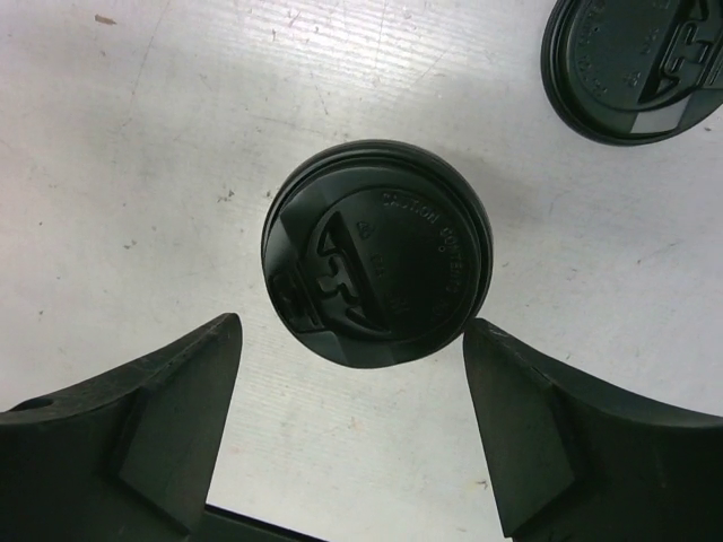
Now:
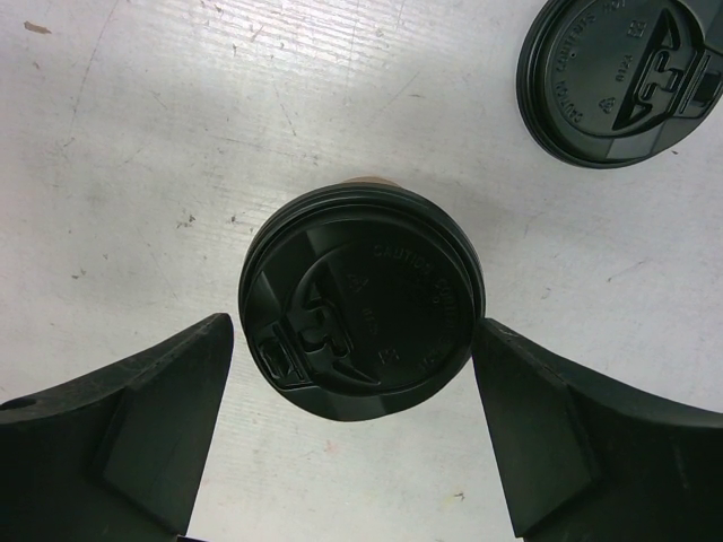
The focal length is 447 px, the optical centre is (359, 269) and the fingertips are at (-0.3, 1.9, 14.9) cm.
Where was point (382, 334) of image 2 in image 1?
[392, 284]
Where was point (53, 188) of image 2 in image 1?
[111, 164]
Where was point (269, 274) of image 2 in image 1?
[285, 221]
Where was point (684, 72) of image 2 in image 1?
[713, 44]
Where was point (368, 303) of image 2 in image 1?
[379, 251]
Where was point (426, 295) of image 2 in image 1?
[433, 244]
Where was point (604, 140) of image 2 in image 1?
[629, 114]
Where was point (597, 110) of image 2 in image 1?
[621, 84]
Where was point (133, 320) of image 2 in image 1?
[176, 289]
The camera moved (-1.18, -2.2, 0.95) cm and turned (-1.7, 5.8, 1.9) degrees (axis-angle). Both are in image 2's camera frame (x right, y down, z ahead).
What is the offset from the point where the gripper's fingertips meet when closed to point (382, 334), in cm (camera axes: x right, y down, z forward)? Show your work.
Same point in image 1: (392, 284)
Lens distortion: small
With the camera's turn undone = (392, 284) rotated by (1.7, -5.8, -1.9) degrees = (347, 270)
Disparity in y = 270 − 334 = -64 px
Pixels from centre = 270 − 269 = 1 px
Depth = (focal length × move down − pixels from centre × move ahead) ÷ disparity = (447 × (-2.2) − 1 × 0.95) ÷ (-64) = (-983.4 − 0.95) ÷ (-64) = -984.35 ÷ (-64) = 15.4 cm
Right of the camera = (x − centre x) × depth ÷ focal length = (382 − 359) × 15.4 ÷ 447 = 0.8 cm
Down from the camera = (y − centre y) × depth ÷ focal length = (334 − 269) × 15.4 ÷ 447 = 2.2 cm
Offset = (right, down, depth) − fingertips = (0.8, 2.2, 15.4) − (-0.3, 1.9, 14.9) = (1.1, 0.3, 0.5) cm
Between the fingers? yes
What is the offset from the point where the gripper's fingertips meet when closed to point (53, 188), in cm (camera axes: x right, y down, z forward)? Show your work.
Same point in image 1: (111, 164)
Lens distortion: small
With the camera's turn undone = (111, 164) rotated by (1.7, -5.8, -1.9) degrees = (42, 152)
Disparity in y = 152 − 188 = -36 px
Pixels from centre = 152 − 269 = -117 px
Depth = (focal length × move down − pixels from centre × move ahead) ÷ disparity = (447 × (-2.2) − (-117) × 0.95) ÷ (-36) = (-983.4 − (-111.15)) ÷ (-36) = -872.25 ÷ (-36) = 24.2 cm
Right of the camera ≈ -16.8 cm
Down from the camera ≈ -4.5 cm
Offset = (right, down, depth) − fingertips = (-16.8, -4.5, 24.2) − (-0.3, 1.9, 14.9) = (-16.5, -6.4, 9.3) cm
Between the fingers? no
